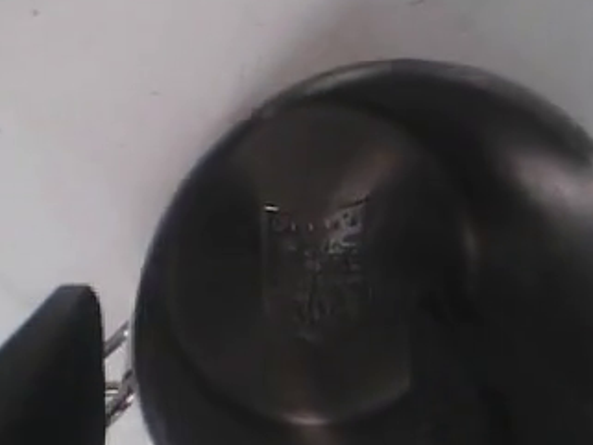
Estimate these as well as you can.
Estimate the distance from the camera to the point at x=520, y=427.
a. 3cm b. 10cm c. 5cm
b.
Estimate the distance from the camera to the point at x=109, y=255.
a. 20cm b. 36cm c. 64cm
a.
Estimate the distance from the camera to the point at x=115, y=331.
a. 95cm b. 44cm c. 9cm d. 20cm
d.
